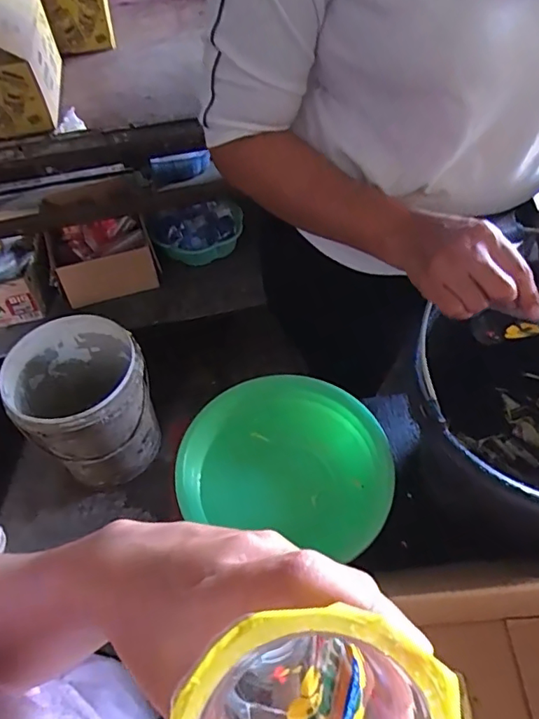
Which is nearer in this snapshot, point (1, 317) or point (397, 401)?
point (397, 401)

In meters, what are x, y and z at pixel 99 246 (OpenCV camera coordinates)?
(-0.442, -0.295, 1.355)

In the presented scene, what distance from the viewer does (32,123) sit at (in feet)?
3.335

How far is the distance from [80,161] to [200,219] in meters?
0.441

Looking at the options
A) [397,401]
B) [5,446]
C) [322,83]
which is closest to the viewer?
[322,83]

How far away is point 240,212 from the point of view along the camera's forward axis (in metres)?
1.457

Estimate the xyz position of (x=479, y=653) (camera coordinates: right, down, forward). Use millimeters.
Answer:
(210, 294, 520)

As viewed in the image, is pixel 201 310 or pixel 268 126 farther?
pixel 201 310

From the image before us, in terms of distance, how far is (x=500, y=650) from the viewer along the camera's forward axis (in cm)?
52.2

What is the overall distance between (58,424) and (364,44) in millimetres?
917

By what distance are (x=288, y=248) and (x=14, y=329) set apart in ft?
2.371

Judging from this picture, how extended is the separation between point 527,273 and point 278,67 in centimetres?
31.6

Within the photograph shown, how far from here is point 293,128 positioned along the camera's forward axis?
1.861ft

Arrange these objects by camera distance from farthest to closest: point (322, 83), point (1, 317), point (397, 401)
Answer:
point (1, 317), point (397, 401), point (322, 83)

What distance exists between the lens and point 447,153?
49.4 centimetres

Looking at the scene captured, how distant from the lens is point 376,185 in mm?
531

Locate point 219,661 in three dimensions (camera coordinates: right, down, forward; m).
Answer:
(-0.013, 0.078, 0.135)

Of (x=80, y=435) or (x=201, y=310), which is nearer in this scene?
(x=80, y=435)

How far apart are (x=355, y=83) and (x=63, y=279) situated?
0.972 metres

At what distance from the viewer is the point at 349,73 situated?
0.509 meters

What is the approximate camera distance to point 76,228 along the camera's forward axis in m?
1.354

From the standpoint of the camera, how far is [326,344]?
54.06 inches

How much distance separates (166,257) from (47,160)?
437mm
